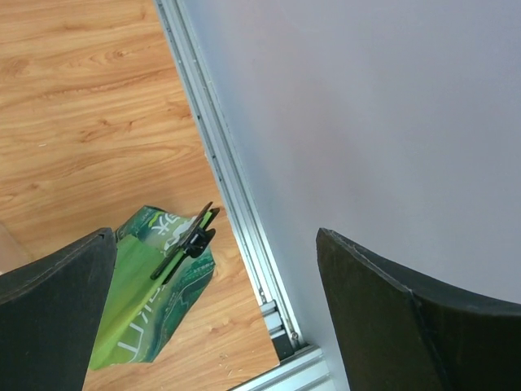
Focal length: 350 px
Along the approach direction, how far is the green bag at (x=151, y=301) past the fingertips?

2.1 inches.

On which side, left or right, of the fingers is the green bag?

Left.

